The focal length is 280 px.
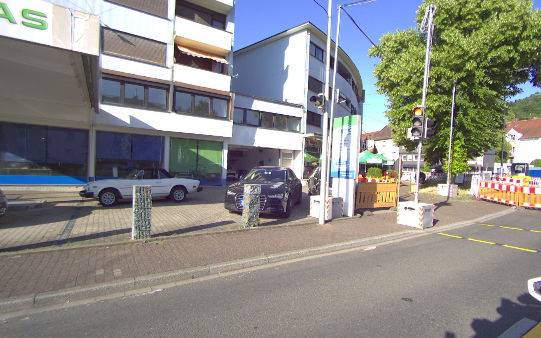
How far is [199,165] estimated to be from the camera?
17506mm

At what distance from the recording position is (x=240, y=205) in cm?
658

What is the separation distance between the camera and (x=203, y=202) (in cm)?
1015

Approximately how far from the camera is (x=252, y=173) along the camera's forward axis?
32.9 feet

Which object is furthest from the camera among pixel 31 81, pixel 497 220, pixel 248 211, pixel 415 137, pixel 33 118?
pixel 33 118

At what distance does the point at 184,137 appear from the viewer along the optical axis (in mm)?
16902

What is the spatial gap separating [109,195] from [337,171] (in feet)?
24.8

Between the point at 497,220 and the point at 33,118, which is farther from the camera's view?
the point at 33,118

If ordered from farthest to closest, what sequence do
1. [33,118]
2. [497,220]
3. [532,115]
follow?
1. [532,115]
2. [33,118]
3. [497,220]

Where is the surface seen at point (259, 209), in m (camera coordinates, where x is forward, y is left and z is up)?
(7.54, 0.35, -1.00)

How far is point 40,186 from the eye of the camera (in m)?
12.8

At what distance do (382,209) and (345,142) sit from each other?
3207 millimetres

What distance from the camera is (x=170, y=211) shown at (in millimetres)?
8177

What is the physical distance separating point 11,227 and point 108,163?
995cm

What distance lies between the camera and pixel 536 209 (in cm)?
1193

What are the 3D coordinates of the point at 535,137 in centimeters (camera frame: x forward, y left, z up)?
(6897, -6537, 815)

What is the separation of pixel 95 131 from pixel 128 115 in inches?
74.7

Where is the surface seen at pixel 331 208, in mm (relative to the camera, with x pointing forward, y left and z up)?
(8142, -1741, -1041)

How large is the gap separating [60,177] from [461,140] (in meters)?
22.0

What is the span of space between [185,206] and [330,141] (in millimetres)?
5248

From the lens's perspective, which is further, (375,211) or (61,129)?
(61,129)

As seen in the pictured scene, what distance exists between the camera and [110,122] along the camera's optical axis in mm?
14182

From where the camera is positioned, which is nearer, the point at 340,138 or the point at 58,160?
the point at 340,138
